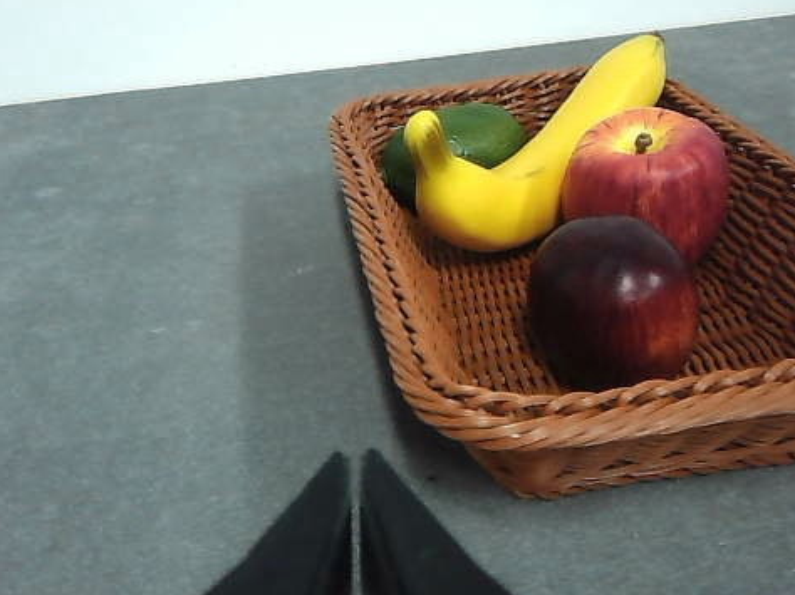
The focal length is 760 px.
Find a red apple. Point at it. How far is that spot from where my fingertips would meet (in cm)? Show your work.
Where the fingertips would meet: at (362, 473), depth: about 12.3 cm
Red apple: at (646, 181), depth: about 31.4 cm
Ahead = object depth - fingertip depth = 31.4 - 12.3 = 19.1 cm
Right of the fingertips: about 11.8 cm
Down from the fingertips: about -7.5 cm
Total distance = sqrt(ahead^2 + right^2 + down^2) = sqrt(19.1^2 + 11.8^2 + (-7.5)^2) = 23.7 cm
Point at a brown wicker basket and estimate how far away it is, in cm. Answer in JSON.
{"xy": [596, 421], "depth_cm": 21.0}
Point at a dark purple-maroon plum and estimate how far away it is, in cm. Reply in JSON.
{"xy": [613, 302], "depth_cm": 26.2}
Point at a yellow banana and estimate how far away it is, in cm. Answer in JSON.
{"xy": [529, 158], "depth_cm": 37.8}
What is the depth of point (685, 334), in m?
0.268
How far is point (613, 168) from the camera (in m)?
0.323
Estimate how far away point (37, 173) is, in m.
0.546
